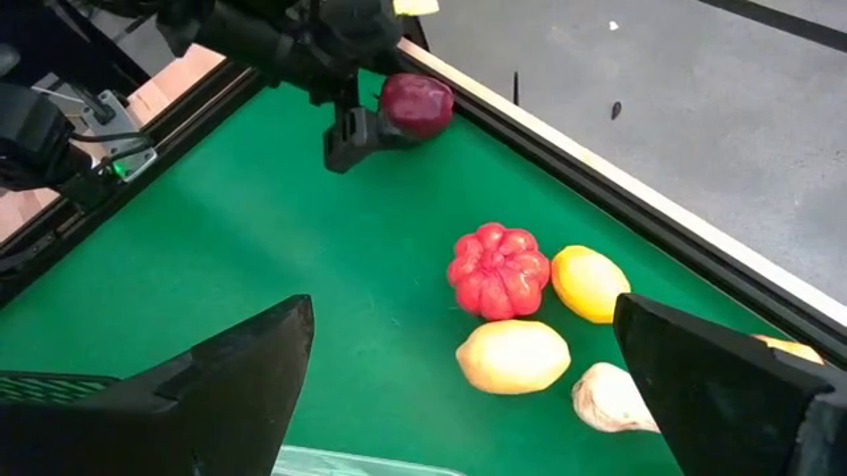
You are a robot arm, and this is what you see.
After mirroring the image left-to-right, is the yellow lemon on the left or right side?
Left
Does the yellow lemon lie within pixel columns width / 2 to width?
Yes
